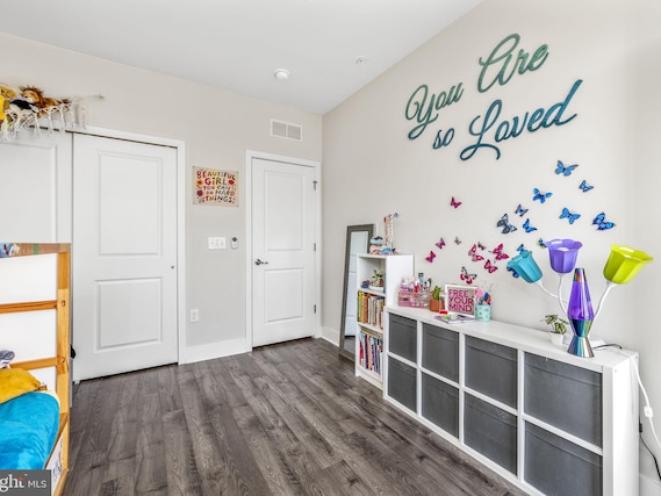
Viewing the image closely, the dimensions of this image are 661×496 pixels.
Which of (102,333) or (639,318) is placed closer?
(639,318)

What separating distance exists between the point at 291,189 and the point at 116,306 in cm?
193

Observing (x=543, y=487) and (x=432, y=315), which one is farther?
(x=432, y=315)

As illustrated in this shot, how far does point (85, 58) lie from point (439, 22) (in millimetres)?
2754

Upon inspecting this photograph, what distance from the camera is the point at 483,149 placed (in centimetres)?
189

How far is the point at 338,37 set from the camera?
226 centimetres

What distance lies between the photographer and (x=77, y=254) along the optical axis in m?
2.54

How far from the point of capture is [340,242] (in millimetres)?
3303

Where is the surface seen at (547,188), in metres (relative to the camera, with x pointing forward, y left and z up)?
(1.58, -1.15, 0.31)

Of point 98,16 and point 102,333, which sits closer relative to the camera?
point 98,16

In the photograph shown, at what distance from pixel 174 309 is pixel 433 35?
310 cm

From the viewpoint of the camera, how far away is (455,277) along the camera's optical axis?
205cm

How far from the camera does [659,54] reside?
1226 millimetres

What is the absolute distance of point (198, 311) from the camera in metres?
2.97

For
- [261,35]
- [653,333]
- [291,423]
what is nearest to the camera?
[653,333]

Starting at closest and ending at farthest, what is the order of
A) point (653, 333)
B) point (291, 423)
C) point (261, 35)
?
point (653, 333) → point (291, 423) → point (261, 35)

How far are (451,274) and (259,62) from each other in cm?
230

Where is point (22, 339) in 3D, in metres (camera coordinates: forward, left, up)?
(1.45, 1.39, -0.41)

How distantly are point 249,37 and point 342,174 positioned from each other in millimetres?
1447

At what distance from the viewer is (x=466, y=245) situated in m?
1.99

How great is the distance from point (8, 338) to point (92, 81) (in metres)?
2.15

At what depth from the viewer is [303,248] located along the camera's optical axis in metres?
3.54

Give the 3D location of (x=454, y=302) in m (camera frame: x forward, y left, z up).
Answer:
(1.98, -0.82, -0.36)
